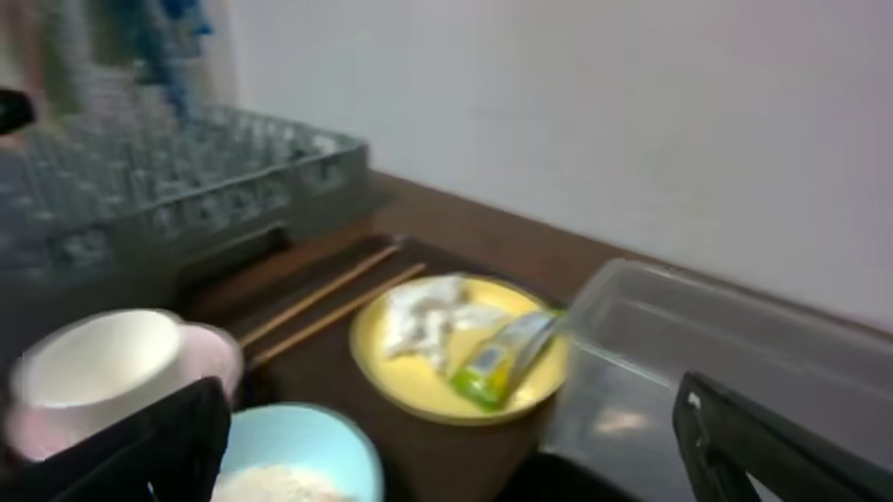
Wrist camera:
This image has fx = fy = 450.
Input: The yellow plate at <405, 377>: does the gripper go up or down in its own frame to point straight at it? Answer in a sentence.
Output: In the gripper frame, the vertical direction toward the yellow plate at <405, 377> is down.
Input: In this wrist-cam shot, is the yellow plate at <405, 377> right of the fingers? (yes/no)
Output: No.
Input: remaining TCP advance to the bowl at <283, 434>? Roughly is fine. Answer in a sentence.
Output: In the pointing direction, the distance still to close between the jaws and the bowl at <283, 434> is 13cm.
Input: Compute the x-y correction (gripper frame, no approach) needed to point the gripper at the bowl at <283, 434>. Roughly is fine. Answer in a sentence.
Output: The in-plane displacement from the gripper axis to the bowl at <283, 434> amounts to 10cm to the left and 15cm down.
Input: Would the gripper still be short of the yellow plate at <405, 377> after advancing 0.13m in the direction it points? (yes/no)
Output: Yes.
